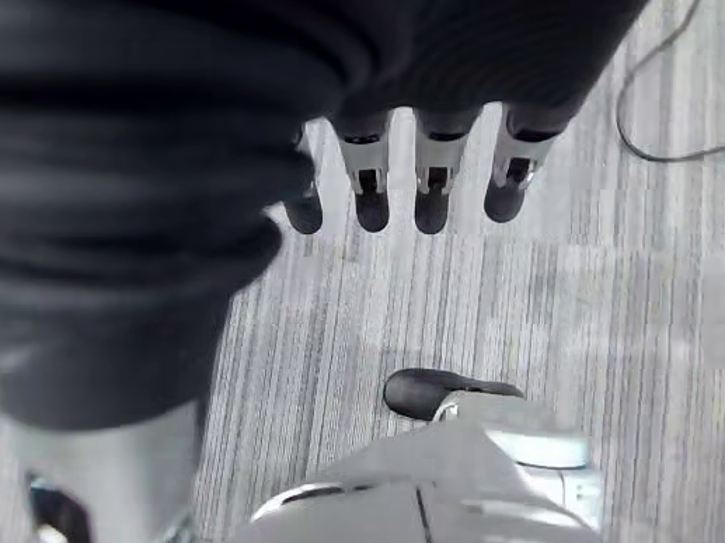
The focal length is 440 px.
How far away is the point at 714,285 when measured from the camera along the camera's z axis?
2.044 feet

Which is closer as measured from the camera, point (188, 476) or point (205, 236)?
point (205, 236)

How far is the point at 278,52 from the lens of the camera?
0.06m

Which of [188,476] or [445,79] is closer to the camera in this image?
[445,79]

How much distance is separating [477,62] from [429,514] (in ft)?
0.43

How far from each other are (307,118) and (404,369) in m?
0.57

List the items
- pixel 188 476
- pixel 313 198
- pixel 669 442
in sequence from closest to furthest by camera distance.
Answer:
pixel 188 476, pixel 313 198, pixel 669 442

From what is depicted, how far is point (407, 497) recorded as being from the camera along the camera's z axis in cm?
15.0

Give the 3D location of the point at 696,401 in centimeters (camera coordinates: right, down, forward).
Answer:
(47.0, 18.4, 60.5)

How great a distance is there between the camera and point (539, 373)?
62.0 centimetres

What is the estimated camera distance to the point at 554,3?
3.07 inches

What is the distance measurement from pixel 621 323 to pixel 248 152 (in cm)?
68.4

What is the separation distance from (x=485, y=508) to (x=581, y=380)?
551 mm

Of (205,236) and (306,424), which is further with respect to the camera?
(306,424)

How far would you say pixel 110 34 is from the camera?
60mm

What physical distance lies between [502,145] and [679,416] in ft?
2.17

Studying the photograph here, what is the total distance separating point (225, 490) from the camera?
625 millimetres

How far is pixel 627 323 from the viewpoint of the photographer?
0.62m

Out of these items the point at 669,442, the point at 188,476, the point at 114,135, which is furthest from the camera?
the point at 669,442

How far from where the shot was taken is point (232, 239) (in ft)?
0.25

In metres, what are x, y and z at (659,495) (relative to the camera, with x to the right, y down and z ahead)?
(0.415, 0.313, 0.597)

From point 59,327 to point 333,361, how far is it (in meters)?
0.58

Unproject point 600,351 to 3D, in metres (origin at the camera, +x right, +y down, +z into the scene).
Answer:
(0.342, 0.115, 0.620)
